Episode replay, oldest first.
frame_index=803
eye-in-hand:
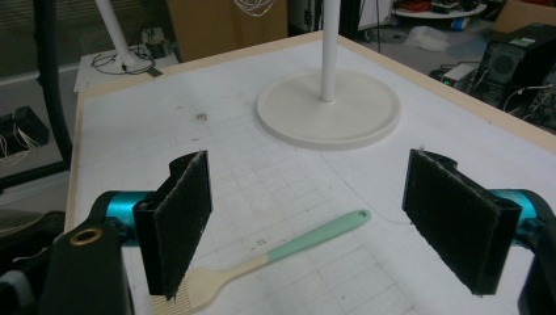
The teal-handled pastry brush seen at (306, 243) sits 25.1 centimeters from the camera.
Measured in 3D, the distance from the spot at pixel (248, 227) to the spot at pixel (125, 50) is 206.8 centimeters.
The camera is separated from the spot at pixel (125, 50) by 190.5 centimeters.
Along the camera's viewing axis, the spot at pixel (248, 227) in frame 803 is 27.4 centimeters out.
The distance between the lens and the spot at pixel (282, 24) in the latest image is 194.7 centimeters.
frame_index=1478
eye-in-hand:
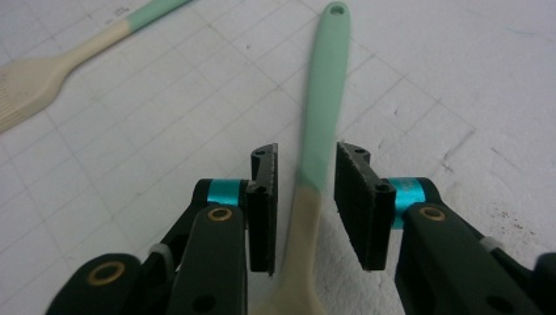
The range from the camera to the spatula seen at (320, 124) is 13.0 centimeters.
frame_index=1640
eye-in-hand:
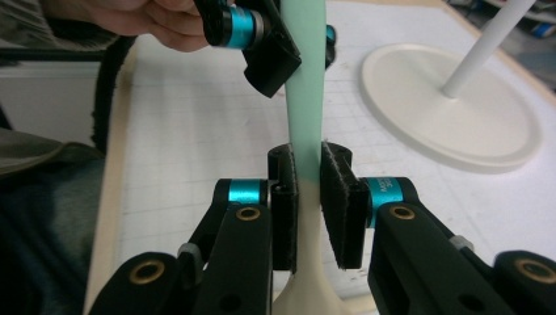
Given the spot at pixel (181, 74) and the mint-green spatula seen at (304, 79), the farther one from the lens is the spot at pixel (181, 74).
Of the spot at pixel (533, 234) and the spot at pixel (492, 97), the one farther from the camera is the spot at pixel (492, 97).
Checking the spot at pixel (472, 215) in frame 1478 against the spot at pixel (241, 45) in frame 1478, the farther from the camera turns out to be the spot at pixel (241, 45) in frame 1478.
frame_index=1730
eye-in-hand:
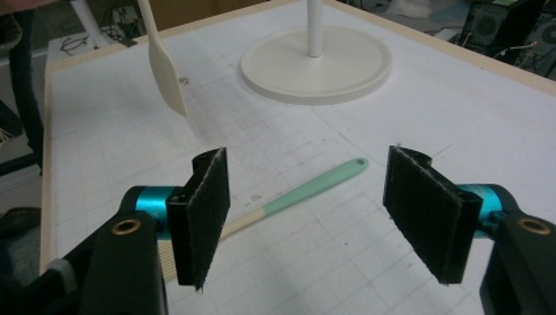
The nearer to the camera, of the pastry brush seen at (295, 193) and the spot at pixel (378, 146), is the pastry brush seen at (295, 193).
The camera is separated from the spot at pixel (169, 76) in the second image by 14.7 centimeters.
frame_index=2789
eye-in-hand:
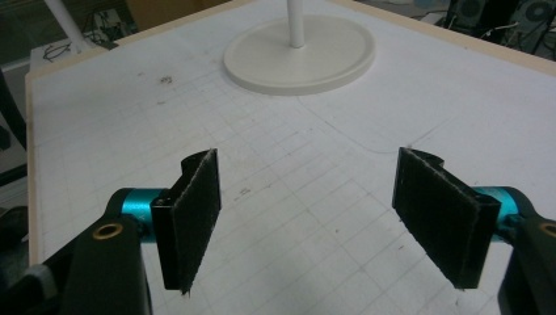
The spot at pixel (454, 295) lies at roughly 17.1 centimeters from the camera.
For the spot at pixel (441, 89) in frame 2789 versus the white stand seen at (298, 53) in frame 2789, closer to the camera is the spot at pixel (441, 89) in frame 2789.
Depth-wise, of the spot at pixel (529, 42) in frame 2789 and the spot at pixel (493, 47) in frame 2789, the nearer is the spot at pixel (493, 47) in frame 2789.
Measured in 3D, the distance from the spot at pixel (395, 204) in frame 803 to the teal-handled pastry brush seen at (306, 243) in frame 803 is 10.2 centimeters.
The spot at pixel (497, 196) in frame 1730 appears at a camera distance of 7.4 centimeters.
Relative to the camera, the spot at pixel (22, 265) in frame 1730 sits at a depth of 30.3 centimeters.
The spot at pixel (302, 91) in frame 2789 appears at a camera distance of 32.8 centimeters.
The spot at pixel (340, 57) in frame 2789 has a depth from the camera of 36.0 centimeters.
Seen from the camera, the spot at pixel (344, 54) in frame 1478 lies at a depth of 14.5 centimeters.
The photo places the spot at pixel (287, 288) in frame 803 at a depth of 22.8 centimeters.
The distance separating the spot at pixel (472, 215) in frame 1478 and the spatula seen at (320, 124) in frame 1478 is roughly 7.2 centimeters.
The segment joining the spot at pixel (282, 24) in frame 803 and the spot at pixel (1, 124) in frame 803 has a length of 169.0 centimeters.
